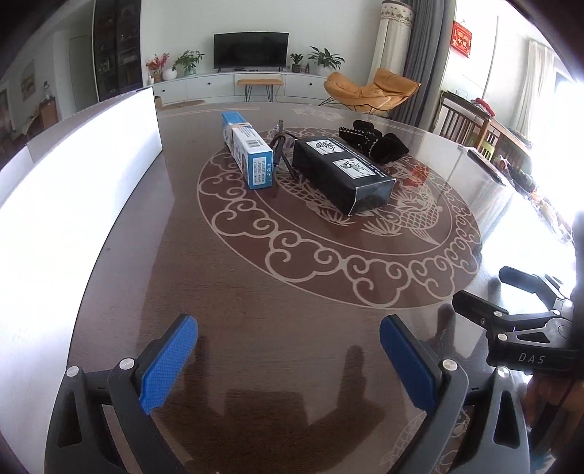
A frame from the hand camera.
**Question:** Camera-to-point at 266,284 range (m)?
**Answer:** 0.146

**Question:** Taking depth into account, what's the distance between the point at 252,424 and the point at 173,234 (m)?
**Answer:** 0.149

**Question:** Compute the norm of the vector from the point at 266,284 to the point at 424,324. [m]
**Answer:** 0.117

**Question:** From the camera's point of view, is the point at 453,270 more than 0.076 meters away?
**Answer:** yes

